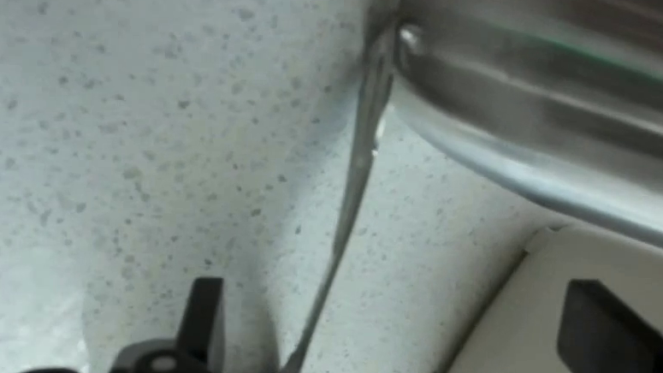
depth from camera for the spot at pixel column 191, row 337
[cm] Return JSON.
Answer: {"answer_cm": 12.6}
How far is the spot at pixel column 64, row 192 from where the picture was taken, in cm? Return JSON.
Answer: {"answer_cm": 16.7}
Which is the closer of the two, the spot at pixel column 366, row 346 or the spot at pixel column 233, row 35? Return JSON.
Answer: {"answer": "spot at pixel column 233, row 35"}
So how far away from us is the spot at pixel column 78, row 127 in this picture, in cm? Return JSON.
Answer: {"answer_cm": 16.2}
